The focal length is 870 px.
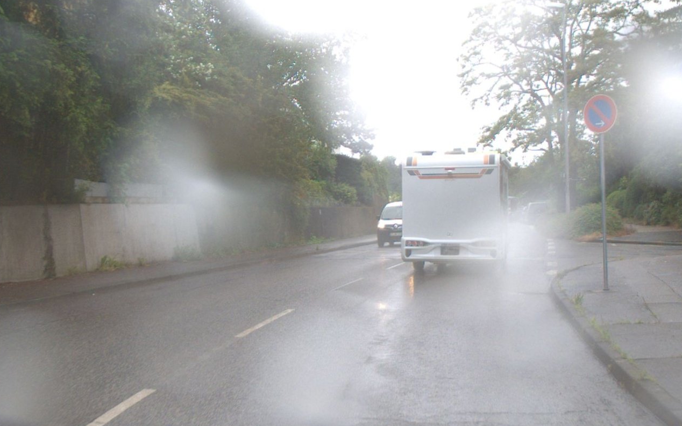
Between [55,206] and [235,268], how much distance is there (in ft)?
16.2

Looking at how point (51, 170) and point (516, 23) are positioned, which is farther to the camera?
point (516, 23)

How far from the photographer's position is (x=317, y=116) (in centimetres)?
3047

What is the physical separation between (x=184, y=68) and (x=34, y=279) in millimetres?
11059

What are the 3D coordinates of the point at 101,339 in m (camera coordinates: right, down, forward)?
(-2.77, 1.40, 10.01)

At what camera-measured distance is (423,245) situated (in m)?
19.2

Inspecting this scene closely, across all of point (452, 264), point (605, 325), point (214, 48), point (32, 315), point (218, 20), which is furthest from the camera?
point (218, 20)

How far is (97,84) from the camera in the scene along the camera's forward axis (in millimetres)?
15768

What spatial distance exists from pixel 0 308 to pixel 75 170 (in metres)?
6.84

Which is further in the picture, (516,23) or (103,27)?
(516,23)

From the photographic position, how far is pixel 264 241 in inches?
1225

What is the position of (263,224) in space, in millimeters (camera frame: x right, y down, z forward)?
(-2793, 392, 31438)

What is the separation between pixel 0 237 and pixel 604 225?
26676 mm

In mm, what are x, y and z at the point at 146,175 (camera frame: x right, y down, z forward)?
(-5177, -935, 22971)

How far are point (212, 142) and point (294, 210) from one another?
9.87 metres

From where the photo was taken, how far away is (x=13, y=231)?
16.3m

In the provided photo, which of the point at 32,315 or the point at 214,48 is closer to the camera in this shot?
the point at 32,315

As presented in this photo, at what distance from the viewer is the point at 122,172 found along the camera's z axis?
70.5 ft

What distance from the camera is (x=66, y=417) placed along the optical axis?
6423 millimetres

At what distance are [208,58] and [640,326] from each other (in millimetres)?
20646

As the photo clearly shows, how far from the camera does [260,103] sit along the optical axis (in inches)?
1164

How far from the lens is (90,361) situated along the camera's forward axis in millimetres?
8632

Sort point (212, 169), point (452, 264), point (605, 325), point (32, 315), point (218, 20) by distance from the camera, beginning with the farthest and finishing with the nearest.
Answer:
point (218, 20)
point (212, 169)
point (452, 264)
point (32, 315)
point (605, 325)
